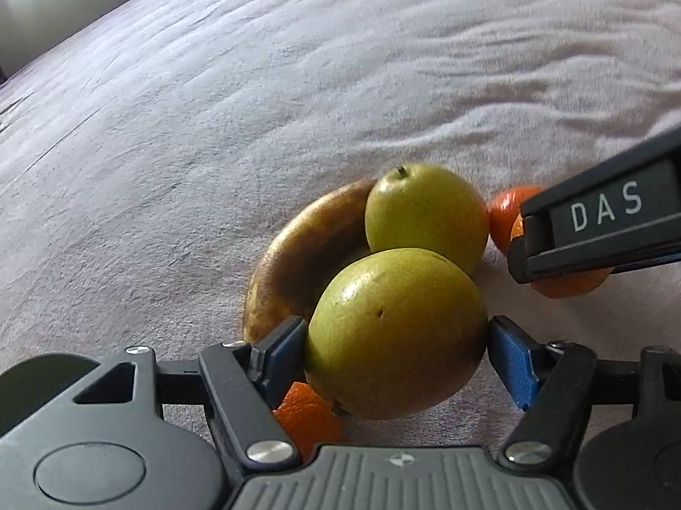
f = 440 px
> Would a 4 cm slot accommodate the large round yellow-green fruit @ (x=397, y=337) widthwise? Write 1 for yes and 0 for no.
0
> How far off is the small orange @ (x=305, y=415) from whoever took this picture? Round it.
The distance from the camera to the small orange @ (x=305, y=415) is 17 cm.
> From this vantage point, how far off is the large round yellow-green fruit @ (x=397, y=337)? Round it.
The z-distance from the camera to the large round yellow-green fruit @ (x=397, y=337) is 12 cm.
